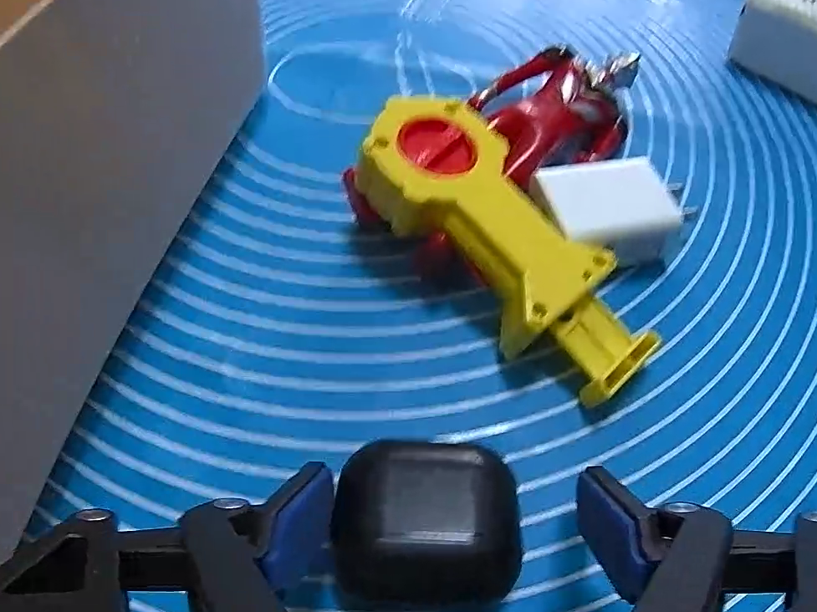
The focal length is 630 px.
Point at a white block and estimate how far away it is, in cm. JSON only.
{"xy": [606, 213], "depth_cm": 20.0}
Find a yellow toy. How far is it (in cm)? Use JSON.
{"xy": [485, 217], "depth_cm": 18.3}
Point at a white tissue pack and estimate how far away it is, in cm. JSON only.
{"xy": [815, 42], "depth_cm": 26.1}
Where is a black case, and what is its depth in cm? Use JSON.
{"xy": [426, 527], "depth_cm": 14.2}
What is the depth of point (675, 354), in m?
0.201
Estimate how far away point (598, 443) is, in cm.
18.2
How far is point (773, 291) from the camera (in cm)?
21.9
